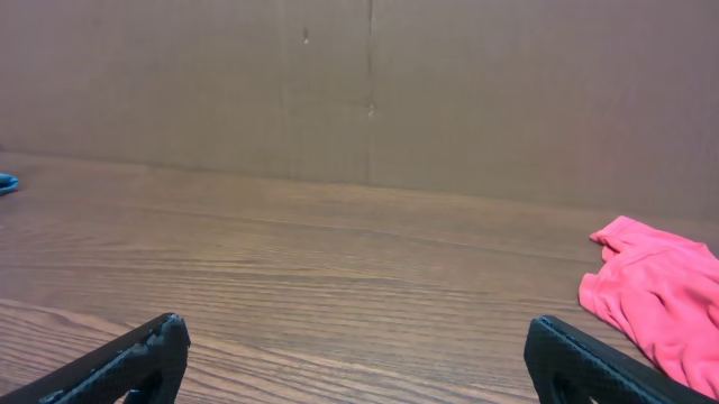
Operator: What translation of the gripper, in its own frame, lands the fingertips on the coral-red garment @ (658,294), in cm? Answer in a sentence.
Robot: You'd move 30.5 cm right, 16.7 cm down and 22.3 cm forward.
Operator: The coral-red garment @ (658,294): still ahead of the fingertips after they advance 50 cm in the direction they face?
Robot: nope
